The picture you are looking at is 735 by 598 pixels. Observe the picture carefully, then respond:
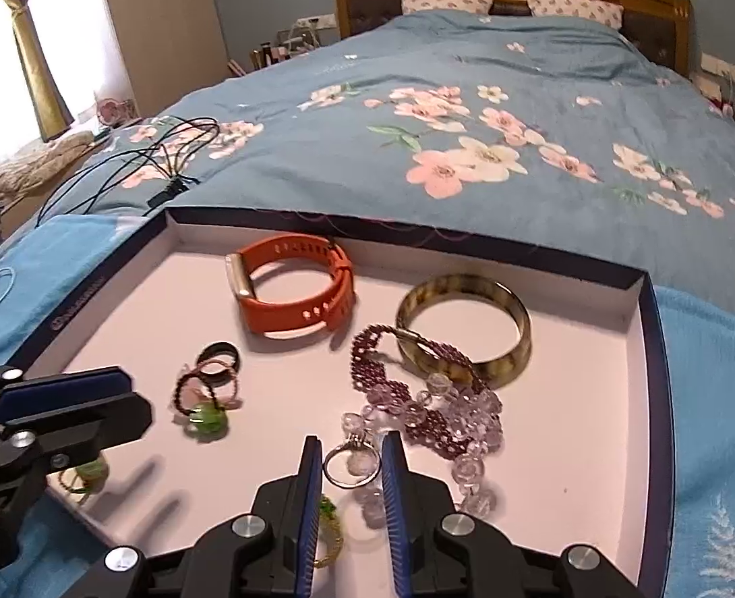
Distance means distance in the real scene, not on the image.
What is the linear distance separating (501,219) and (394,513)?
1.113 feet

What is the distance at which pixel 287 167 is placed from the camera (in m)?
0.47

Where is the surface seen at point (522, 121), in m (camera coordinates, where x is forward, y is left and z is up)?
(0.625, -0.263, 0.305)

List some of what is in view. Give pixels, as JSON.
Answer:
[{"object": "silver ring", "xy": [350, 474]}]

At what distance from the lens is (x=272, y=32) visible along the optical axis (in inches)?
86.60

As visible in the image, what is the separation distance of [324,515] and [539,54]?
1.56 m

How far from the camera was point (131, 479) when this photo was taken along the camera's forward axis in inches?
5.61

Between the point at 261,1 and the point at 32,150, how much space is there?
1.62 m

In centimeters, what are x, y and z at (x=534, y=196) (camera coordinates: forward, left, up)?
(39.8, -17.2, 10.9)

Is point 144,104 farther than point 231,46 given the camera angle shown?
No

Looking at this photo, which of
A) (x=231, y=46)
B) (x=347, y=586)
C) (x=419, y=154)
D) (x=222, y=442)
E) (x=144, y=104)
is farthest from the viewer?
(x=231, y=46)

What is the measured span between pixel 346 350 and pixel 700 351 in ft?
0.58

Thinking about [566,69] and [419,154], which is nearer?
[419,154]

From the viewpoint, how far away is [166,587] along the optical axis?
5.8 cm

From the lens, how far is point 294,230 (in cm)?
23.3

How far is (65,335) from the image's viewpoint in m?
0.20

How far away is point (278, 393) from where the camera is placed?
171mm

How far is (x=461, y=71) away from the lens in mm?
803
